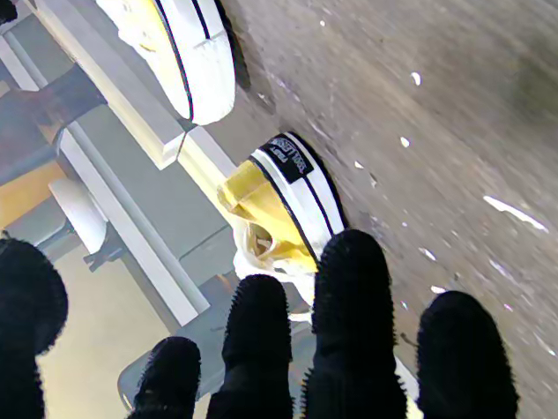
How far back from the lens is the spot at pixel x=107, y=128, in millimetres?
The spot at pixel x=107, y=128 sits about 721 mm away.
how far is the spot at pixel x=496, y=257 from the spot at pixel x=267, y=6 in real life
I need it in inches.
Somewhere around 6.3 in.
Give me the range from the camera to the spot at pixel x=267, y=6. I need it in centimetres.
That's 24.7 cm.
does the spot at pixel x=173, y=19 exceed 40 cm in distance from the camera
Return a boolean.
false
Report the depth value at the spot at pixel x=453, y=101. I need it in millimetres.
167 mm or so.
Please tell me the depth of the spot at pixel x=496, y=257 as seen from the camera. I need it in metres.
Looks like 0.207 m.
